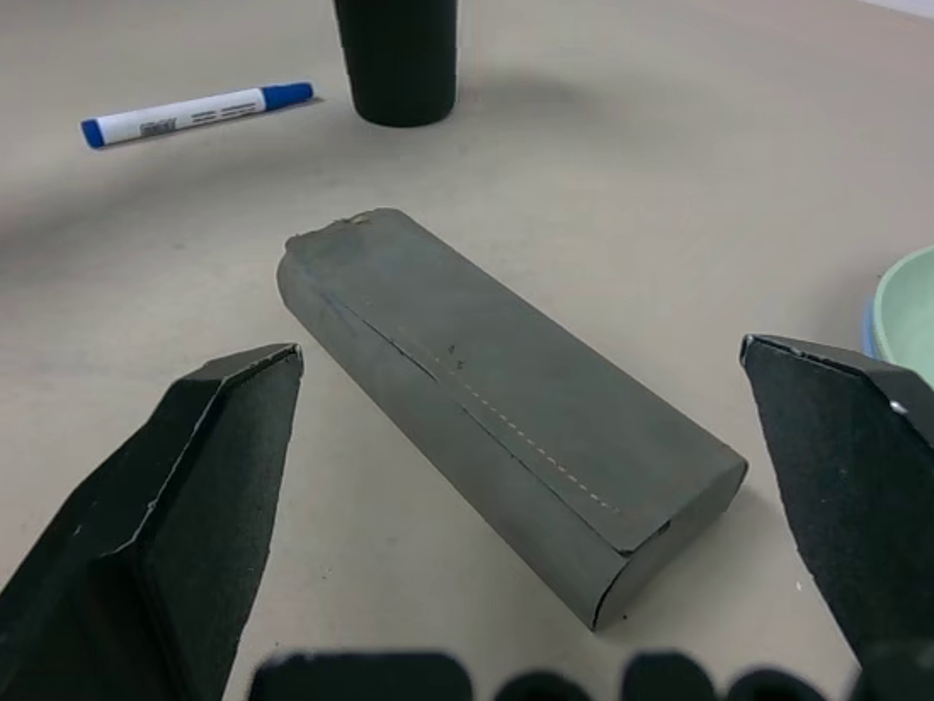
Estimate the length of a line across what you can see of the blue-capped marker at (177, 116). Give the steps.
Actual size ≈ 12.4 cm
Opposite edges: (83, 135), (312, 90)
Size in the image = √((312 - 83)² + (135 - 90)²) = 233 px
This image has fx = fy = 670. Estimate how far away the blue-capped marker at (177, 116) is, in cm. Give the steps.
Depth = focal length · actual size / size in the image = 670 · 12.4 / 233 = 35.7 cm
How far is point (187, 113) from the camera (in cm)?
35.3
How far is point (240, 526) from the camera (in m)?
0.078
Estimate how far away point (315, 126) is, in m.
0.363
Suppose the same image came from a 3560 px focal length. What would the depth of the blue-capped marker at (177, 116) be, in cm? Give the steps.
Depth = focal length · actual size / size in the image = 3560 · 12.4 / 233 = 189.5 cm
